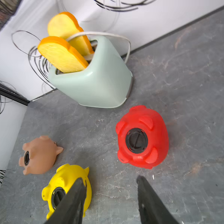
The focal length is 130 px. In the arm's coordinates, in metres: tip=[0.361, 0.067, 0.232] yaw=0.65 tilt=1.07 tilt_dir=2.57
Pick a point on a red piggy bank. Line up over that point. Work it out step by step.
Red piggy bank: pixel (157, 124)
Going straight down, the gripper lands at: (167, 186)
Error right in the picture ≈ 0.017 m (measured in the arm's xy plane; from this camera angle, the point appears left of the landing spot)
Error up in the picture ≈ 0.094 m
Picture right, in the arm's axes = (cos(yaw), sin(yaw)) = (cos(0.65), sin(0.65)) = (0.796, 0.605)
Picture up, in the arm's axes = (-sin(yaw), cos(yaw)) = (-0.605, 0.796)
Move = error right * picture right + error up * picture up = 0.017 * (0.796, 0.605) + 0.094 * (-0.605, 0.796) = (-0.043, 0.085) m
Target = tip + move = (0.361, 0.067) + (-0.043, 0.085) = (0.318, 0.152) m
Length of the move = sqrt((-0.043)^2 + 0.085^2) = 0.095 m
Lined up to begin with (within 0.02 m)? 0.095 >= 0.02, so no
